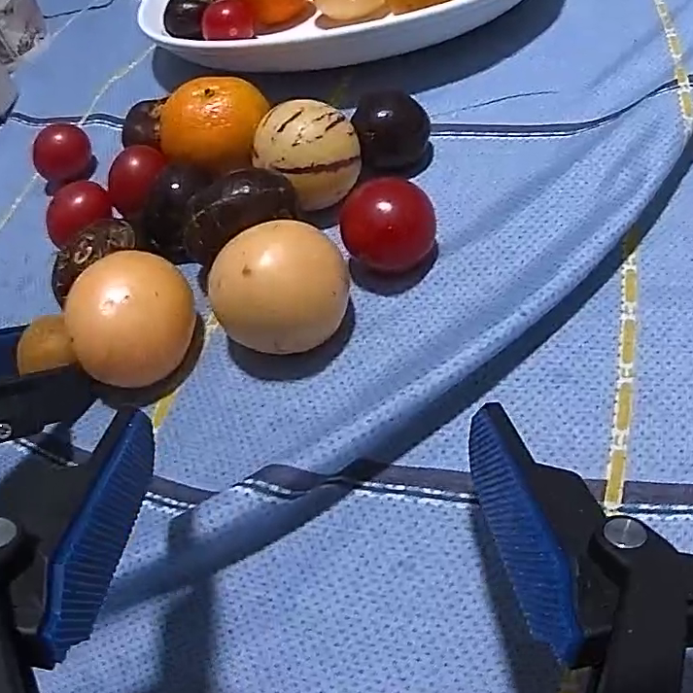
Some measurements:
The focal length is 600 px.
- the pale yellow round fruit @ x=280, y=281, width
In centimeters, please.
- I'd put it at 3.9 cm.
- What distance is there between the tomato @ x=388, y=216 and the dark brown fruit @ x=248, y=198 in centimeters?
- Roughly 4.4 cm in a straight line.
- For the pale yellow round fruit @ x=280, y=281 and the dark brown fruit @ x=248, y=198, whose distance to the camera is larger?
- Looks like the dark brown fruit.
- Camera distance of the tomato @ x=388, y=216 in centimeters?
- It's roughly 17.7 cm from the lens.
